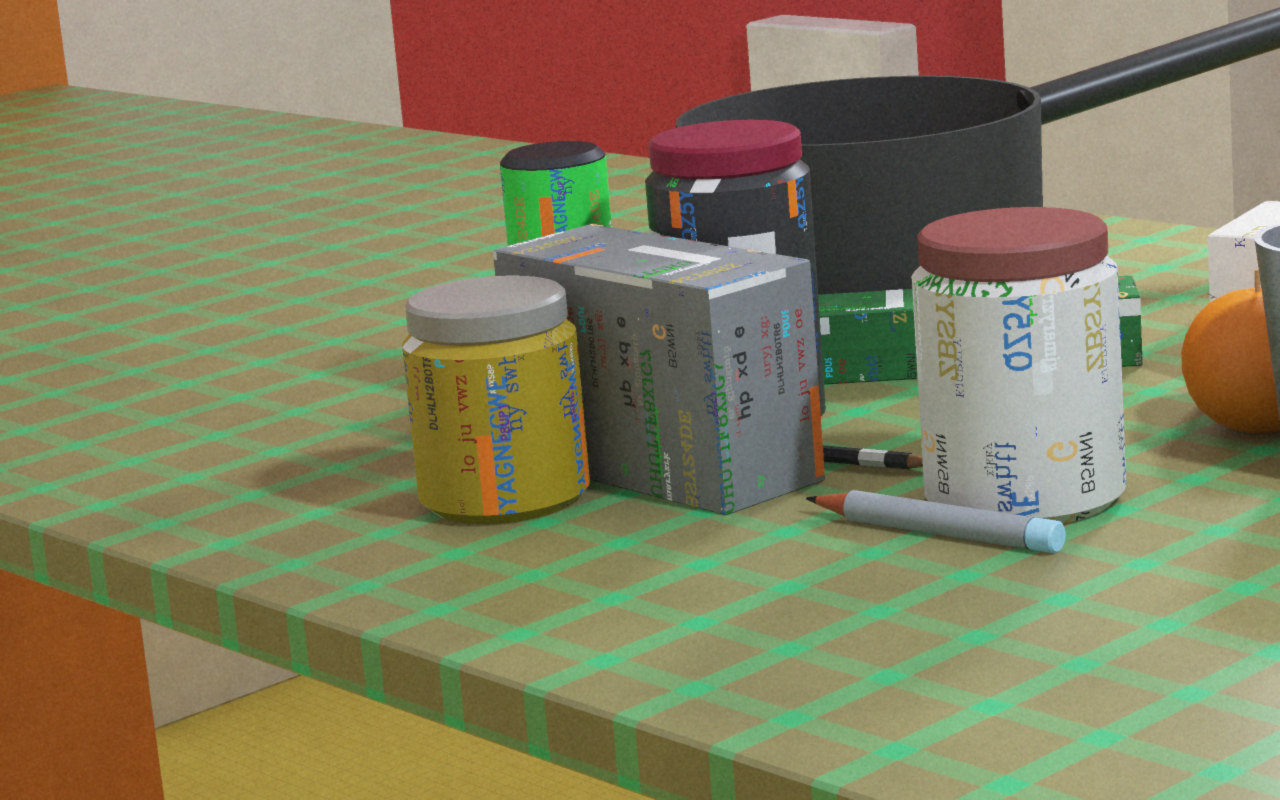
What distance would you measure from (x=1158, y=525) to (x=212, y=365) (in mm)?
616

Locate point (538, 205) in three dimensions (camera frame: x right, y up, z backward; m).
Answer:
(-0.050, 0.096, -1.478)

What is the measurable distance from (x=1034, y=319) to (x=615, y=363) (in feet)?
0.69

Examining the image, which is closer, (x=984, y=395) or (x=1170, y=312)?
(x=984, y=395)

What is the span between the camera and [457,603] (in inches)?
49.31

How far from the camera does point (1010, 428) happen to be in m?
1.27

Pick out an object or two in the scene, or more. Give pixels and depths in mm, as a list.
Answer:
- box (688, 363): 1331 mm
- marker (946, 520): 1276 mm

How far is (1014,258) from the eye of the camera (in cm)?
125.2

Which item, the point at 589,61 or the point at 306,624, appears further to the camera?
the point at 589,61

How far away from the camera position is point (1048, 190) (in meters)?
3.88

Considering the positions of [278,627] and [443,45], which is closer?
[278,627]

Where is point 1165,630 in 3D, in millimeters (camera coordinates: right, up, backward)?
(203, -89, -1154)

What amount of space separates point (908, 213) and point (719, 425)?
27.8 cm

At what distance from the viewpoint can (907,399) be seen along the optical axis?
1.50 m

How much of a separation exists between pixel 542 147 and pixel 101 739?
1.52 m

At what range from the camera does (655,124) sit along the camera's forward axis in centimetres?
449.0

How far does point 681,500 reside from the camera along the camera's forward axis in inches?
53.47

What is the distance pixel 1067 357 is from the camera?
126.3 centimetres
